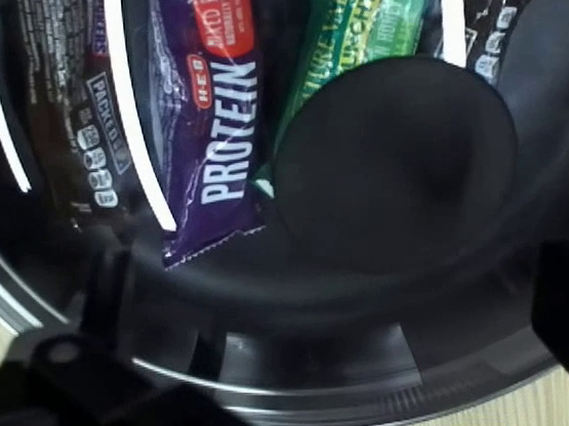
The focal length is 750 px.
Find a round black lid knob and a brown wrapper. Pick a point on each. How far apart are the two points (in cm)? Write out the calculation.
Round black lid knob: pixel (398, 159), depth ≈ 18.2 cm
Brown wrapper: pixel (53, 36), depth ≈ 25.2 cm
Difference in the image plane ≈ 10.6 cm
Depth difference = 25.2 − 18.2 = 7.0 cm
Straight-line distance = √(difference in the image plane² + depth difference²) = √(10.6² + 7.0²) = 12.7 cm
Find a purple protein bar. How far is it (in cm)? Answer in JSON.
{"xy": [218, 97], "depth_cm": 26.6}
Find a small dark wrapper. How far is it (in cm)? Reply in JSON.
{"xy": [500, 15], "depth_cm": 27.4}
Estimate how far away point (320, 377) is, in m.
0.292
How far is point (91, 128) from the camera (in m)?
0.273
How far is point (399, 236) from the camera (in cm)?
18.8
